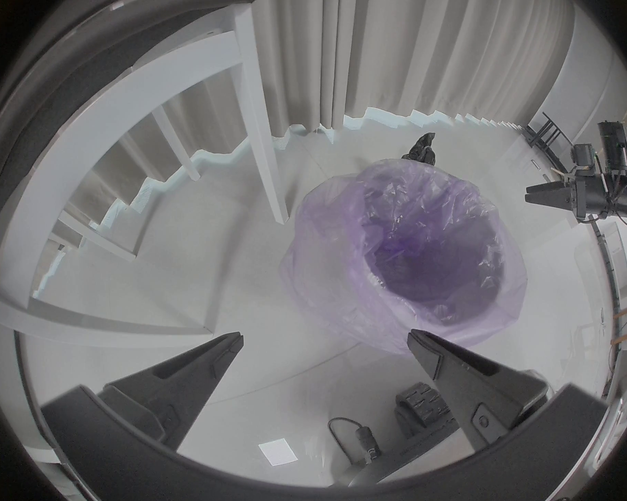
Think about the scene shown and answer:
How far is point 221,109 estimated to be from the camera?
0.404 m

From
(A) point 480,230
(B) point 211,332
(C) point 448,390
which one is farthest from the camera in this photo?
(B) point 211,332

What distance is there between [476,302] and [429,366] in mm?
142

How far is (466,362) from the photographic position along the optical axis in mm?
45

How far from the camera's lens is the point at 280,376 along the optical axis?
1.010 ft

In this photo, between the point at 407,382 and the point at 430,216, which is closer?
the point at 430,216

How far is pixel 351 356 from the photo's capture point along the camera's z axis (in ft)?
1.064

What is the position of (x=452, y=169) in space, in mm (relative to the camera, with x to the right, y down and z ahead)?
(562, -326, 560)

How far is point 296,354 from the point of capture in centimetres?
32.8

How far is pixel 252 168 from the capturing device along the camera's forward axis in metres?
0.542

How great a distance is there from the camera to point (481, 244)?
7.10 inches

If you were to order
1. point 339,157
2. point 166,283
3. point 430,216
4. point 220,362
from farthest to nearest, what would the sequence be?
point 339,157
point 166,283
point 430,216
point 220,362

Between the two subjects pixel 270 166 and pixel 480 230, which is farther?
pixel 270 166

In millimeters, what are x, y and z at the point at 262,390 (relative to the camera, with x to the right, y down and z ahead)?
(-104, 280, 294)

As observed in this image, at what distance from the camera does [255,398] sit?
28.6 cm

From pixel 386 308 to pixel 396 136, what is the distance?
0.776 metres

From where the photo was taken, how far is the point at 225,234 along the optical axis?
1.459 feet

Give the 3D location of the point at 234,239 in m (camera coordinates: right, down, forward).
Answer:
(-0.205, -0.028, 0.439)

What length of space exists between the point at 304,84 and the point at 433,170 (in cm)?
50.3

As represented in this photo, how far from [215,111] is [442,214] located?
0.618m

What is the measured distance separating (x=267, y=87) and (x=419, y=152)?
47.8 centimetres

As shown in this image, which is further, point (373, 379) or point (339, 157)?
point (339, 157)

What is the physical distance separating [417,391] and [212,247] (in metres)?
0.572
